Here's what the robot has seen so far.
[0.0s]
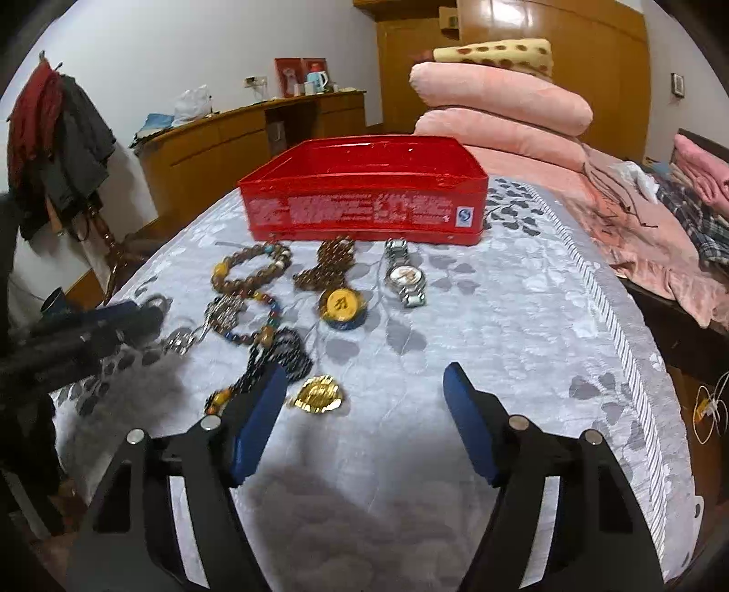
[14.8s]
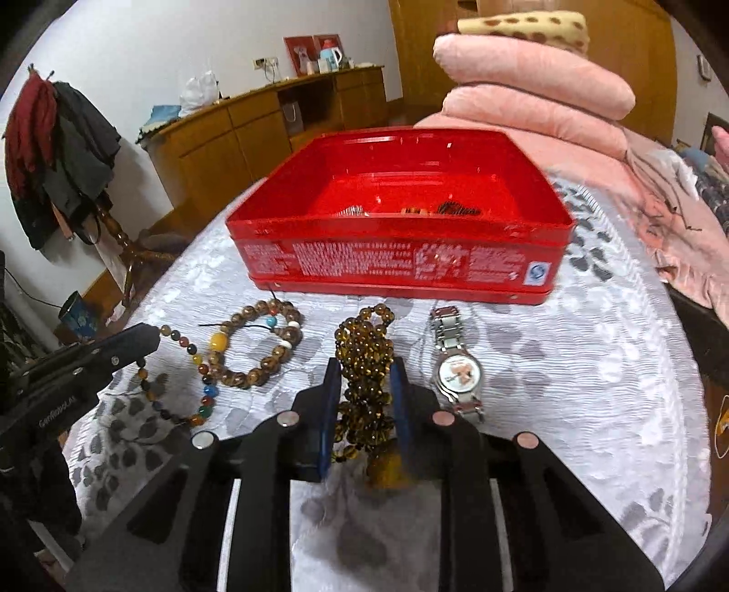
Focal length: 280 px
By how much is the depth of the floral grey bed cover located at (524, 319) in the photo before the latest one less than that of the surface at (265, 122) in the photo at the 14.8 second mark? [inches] 48.0
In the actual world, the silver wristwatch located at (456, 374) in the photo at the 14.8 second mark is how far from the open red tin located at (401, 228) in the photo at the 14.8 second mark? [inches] 3.5
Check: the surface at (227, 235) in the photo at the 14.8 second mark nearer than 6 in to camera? No.
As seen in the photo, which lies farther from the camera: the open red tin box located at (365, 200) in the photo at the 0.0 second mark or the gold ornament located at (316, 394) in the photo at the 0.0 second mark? open red tin box
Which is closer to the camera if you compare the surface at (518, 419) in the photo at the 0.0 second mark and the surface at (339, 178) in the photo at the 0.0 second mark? surface at (518, 419) in the photo at the 0.0 second mark
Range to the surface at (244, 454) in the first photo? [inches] 2.5
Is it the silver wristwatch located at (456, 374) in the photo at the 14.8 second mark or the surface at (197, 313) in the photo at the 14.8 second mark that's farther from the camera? surface at (197, 313) in the photo at the 14.8 second mark
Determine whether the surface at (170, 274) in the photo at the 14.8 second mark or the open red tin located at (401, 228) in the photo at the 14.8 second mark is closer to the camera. open red tin located at (401, 228) in the photo at the 14.8 second mark
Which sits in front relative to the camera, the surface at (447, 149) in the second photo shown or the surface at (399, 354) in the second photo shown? surface at (399, 354) in the second photo shown
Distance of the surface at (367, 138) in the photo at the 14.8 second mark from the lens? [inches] 12.6
